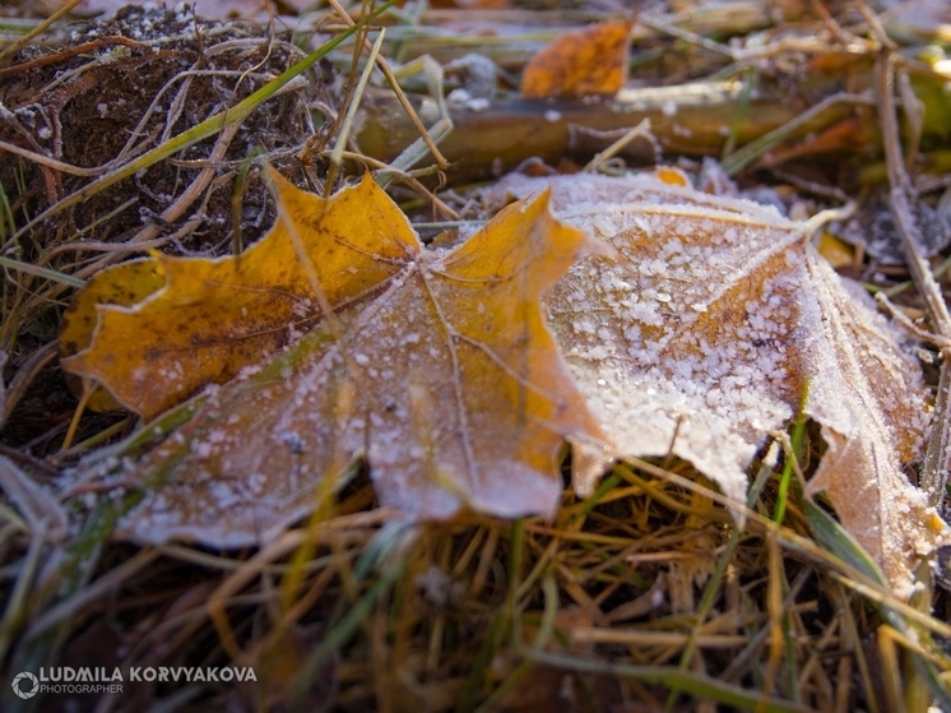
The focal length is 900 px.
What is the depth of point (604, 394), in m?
0.174
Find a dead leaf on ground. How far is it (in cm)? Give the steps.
Pixel: (361, 371)
Edge pixels: (70, 367), (548, 333)
Span in pixels = sqrt((548 - 70)^2 + (367 - 333)^2) = 479 px
Actual span ≈ 9.0 cm
Depth = focal length * actual span / span in pixels = 900 * 9.0 / 479 = 16.9 cm
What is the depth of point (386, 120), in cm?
25.5
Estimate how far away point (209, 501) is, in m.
0.161
